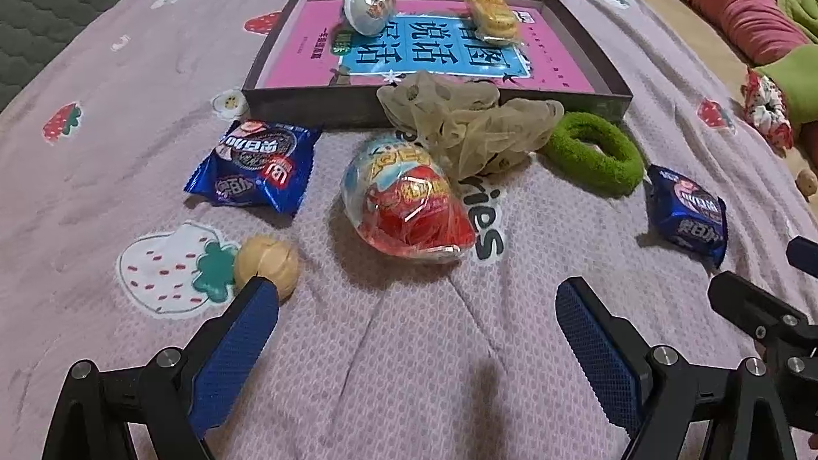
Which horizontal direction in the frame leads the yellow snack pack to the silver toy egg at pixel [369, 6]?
left

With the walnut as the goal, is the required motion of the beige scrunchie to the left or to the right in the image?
left

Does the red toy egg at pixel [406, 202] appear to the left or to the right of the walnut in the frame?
right

